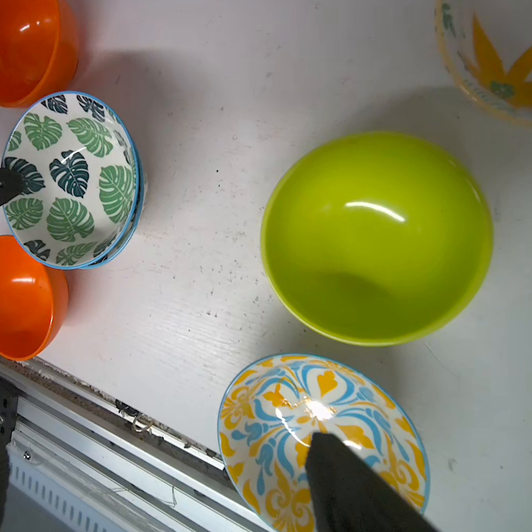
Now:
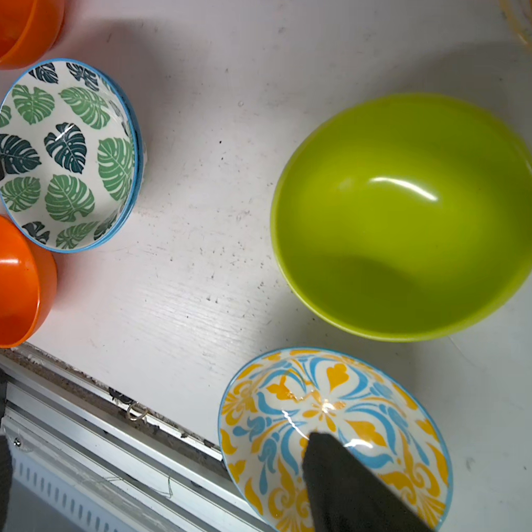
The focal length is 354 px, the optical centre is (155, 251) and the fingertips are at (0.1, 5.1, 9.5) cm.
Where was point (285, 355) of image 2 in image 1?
[277, 361]
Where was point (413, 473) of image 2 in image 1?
[397, 471]
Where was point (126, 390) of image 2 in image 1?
[132, 401]
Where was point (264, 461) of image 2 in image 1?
[262, 465]
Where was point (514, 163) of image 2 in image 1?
[464, 191]
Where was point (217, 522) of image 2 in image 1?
[219, 530]
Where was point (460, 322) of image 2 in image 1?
[427, 327]
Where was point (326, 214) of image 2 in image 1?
[310, 234]
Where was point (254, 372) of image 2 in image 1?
[250, 378]
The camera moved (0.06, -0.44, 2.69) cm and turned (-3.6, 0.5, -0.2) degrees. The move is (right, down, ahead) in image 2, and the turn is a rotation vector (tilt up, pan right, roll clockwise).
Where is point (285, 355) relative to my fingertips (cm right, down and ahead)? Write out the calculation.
In image 1: (277, 361)
Lens distortion: small
Corrected for the turn = (277, 361) rotated by (3.6, -0.5, 0.2) degrees = (271, 337)
Disparity in y = 337 - 355 = -18 px
Pixels from centre = 337 - 251 = 86 px
Depth = (focal length * move down - pixels from centre * move ahead) / disparity = (354 * (-0.44) - 86 * 2.69) / (-18) = (-155.76 - 231.34) / (-18) = -387.1 / (-18) = 21.5 cm
Right of the camera ≈ 7.9 cm
Down from the camera ≈ 5.9 cm
From the fingertips = (right, down, depth) - fingertips = (7.9, 5.9, 21.5) - (0.1, 5.1, 9.5) = (7.8, 0.8, 12.0) cm
If I closed now, would that point be between the fingertips? no
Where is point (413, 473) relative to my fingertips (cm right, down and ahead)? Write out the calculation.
In image 1: (397, 471)
Lens distortion: small
Corrected for the turn = (397, 471) rotated by (3.6, -0.5, 0.2) degrees = (383, 441)
Disparity in y = 441 - 473 = -32 px
Pixels from centre = 441 - 251 = 190 px
Depth = (focal length * move down - pixels from centre * move ahead) / disparity = (354 * (-0.44) - 190 * 2.69) / (-32) = (-155.76 - 511.1) / (-32) = -666.86 / (-32) = 20.8 cm
Right of the camera ≈ 15.2 cm
Down from the camera ≈ 12.2 cm
From the fingertips = (right, down, depth) - fingertips = (15.2, 12.2, 20.8) - (0.1, 5.1, 9.5) = (15.1, 7.1, 11.3) cm
If I closed now, would that point be between the fingertips? no
